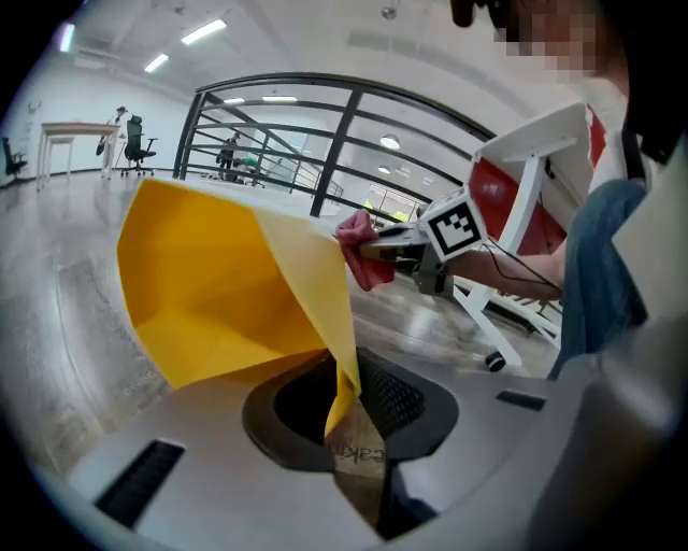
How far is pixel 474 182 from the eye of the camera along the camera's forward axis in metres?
0.614

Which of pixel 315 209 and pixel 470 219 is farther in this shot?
pixel 315 209

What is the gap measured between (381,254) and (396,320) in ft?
0.829

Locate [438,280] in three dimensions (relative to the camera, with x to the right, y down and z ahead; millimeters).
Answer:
(150, 16, 237)

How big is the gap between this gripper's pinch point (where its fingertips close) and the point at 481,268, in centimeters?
24.9

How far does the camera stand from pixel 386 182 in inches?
31.98

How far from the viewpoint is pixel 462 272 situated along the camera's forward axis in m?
0.230

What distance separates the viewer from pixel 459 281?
82.6cm

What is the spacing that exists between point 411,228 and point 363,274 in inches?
4.48

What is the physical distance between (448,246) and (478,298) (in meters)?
0.514

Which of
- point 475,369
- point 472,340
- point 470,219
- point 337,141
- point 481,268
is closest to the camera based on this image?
point 470,219

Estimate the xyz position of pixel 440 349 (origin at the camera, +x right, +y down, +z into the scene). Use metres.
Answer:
(0.247, 0.203, 0.356)

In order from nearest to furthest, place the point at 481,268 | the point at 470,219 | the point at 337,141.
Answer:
1. the point at 470,219
2. the point at 481,268
3. the point at 337,141

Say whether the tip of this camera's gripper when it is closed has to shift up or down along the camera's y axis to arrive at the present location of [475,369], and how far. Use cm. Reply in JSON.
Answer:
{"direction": "down", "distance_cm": 20.5}

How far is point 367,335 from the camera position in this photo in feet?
1.085

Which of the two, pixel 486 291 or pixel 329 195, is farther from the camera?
pixel 329 195

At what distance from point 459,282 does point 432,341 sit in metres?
0.633

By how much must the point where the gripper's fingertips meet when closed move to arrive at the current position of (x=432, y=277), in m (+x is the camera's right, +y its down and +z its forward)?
(0.125, -0.043, 0.115)

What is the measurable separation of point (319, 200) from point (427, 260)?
0.842 meters

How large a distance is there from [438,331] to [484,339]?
26.3 cm

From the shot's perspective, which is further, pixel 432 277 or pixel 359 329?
pixel 359 329

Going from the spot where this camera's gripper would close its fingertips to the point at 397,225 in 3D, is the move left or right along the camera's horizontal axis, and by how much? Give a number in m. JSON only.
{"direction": "right", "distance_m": 0.087}

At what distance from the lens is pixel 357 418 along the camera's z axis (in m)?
0.169

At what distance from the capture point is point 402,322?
0.422 metres

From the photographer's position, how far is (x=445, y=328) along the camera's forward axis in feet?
1.517

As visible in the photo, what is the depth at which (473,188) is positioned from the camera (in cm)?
62.6

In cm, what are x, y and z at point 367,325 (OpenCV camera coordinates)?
(5.4, 12.8, 36.1)
